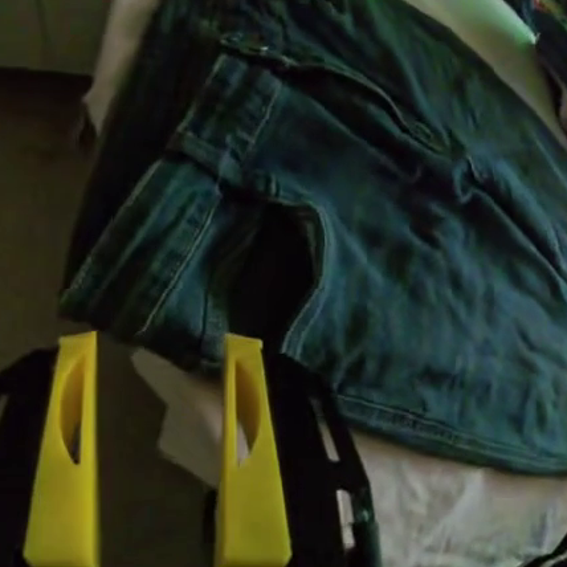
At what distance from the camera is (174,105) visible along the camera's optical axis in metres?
0.285

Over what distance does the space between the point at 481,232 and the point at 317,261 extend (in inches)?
11.21

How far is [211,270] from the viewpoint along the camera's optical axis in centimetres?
26.7

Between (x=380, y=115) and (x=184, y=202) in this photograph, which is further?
(x=380, y=115)

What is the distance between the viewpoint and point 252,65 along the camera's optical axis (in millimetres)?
308

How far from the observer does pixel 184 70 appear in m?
0.296

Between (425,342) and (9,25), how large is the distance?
1.271 m

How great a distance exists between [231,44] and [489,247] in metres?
0.379

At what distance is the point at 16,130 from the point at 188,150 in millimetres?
1326

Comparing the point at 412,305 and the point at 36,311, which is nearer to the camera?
the point at 412,305

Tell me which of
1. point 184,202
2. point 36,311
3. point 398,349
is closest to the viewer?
point 184,202

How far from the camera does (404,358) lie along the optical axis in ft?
1.163

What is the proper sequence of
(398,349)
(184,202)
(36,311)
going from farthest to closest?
(36,311), (398,349), (184,202)

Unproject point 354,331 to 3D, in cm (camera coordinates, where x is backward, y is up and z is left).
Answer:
(-33.0, -4.0, -6.3)

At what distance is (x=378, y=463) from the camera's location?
345 mm

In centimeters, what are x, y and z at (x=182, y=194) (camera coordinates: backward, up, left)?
(-25.4, 6.4, 6.8)

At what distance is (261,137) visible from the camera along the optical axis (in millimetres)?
302

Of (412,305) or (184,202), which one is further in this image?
(412,305)

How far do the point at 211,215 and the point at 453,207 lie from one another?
30.4 centimetres

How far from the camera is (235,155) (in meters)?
0.285

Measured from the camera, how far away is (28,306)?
103.1 centimetres

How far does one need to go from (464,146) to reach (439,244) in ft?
0.558

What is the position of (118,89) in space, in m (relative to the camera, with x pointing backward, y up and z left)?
(-0.280, 0.173, 0.128)
